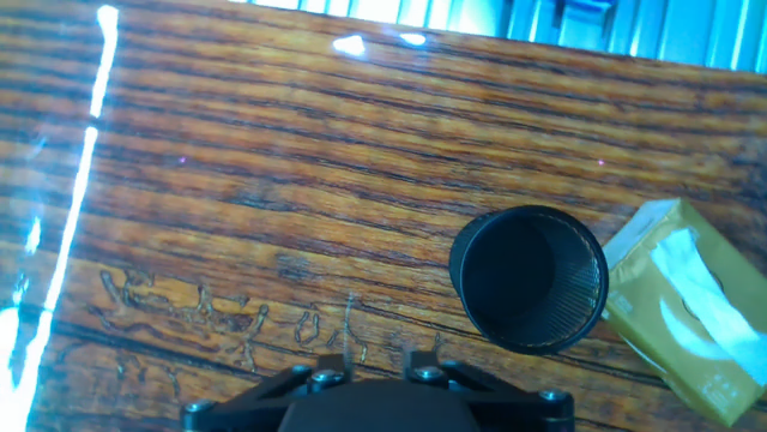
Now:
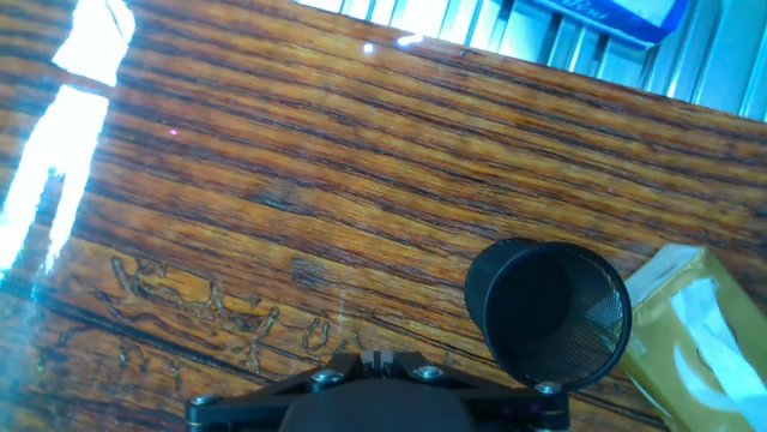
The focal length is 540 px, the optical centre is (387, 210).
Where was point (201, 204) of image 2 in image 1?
[182, 211]
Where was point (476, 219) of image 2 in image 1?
[453, 197]
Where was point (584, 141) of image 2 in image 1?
[552, 108]
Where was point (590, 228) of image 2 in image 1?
[567, 194]
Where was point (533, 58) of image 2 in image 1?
[493, 31]
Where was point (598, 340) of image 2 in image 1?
[586, 302]
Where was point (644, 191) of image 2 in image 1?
[617, 151]
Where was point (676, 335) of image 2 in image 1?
[660, 288]
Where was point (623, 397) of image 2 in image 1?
[619, 359]
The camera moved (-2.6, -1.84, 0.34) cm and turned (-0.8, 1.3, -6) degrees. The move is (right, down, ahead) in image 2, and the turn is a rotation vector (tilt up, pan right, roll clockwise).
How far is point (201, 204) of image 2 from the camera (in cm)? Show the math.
Match in image 1: (182, 211)
Lens distortion: small
Without the rotation = (182, 211) rotated by (0.8, -1.3, 6) degrees = (169, 181)
Shift in x = 169 - 201 = -32 px
Pixels from centre = 169 - 387 = -218 px
Depth = (focal length × move right - pixels from centre × move ahead) / shift = (540 × (-2.6) - (-218) × 0.34) / (-32) = (-1404 - (-74.12)) / (-32) = -1329.88 / (-32) = 41.6 cm
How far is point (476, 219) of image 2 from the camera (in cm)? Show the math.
Match in image 1: (453, 197)
Lens distortion: small
Without the rotation = (453, 197) rotated by (0.8, -1.3, 6) degrees = (442, 196)
Shift in x = 442 - 476 = -34 px
Pixels from centre = 442 - 387 = 55 px
Depth = (focal length × move right - pixels from centre × move ahead) / shift = (540 × (-2.6) - 55 × 0.34) / (-34) = (-1404 - 18.7) / (-34) = -1422.7 / (-34) = 41.8 cm
